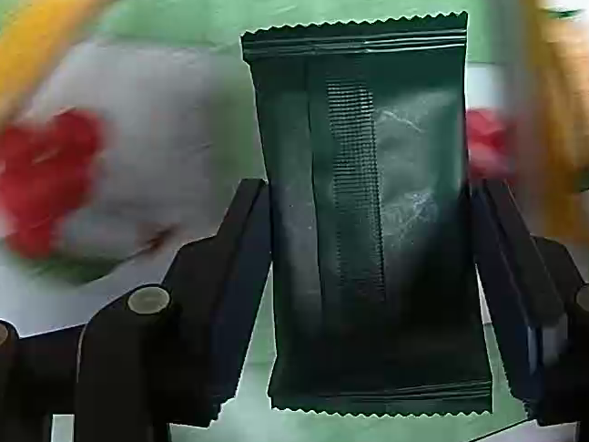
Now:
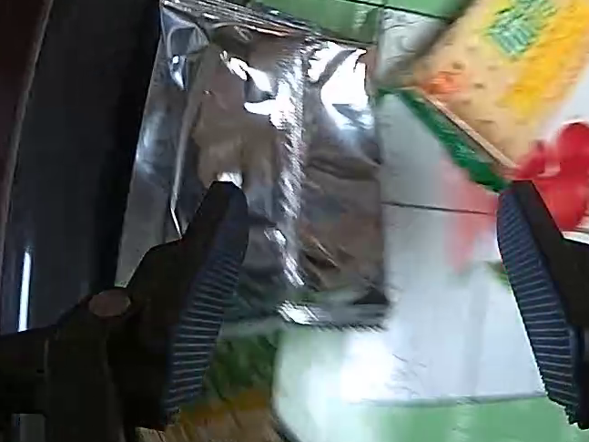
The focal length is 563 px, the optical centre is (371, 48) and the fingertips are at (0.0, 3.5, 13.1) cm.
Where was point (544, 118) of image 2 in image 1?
[9, 106]
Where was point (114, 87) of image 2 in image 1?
out of view
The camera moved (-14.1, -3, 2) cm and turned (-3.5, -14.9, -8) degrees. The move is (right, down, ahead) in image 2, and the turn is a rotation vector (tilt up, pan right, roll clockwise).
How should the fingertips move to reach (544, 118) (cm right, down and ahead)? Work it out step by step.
Same point in image 1: (9, 106)
Lens distortion: too large to triangulate
Depth: about 18.0 cm
Right of the camera: about 5.8 cm
Down from the camera: about 2.3 cm
From the fingertips = (right, down, depth) - fingertips = (5.8, 2.3, 18.0) - (0.0, 3.5, 13.1) = (5.8, -1.2, 4.9) cm
Between the fingers? no
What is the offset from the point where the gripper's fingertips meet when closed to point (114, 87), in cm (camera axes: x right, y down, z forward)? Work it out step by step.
Same point in image 1: out of view, so can't triangulate
Depth: about 15.3 cm
Right of the camera: about -7.5 cm
Down from the camera: about 1.2 cm
From the fingertips = (right, down, depth) - fingertips = (-7.5, 1.2, 15.3) - (0.0, 3.5, 13.1) = (-7.5, -2.3, 2.2) cm
Between the fingers? no
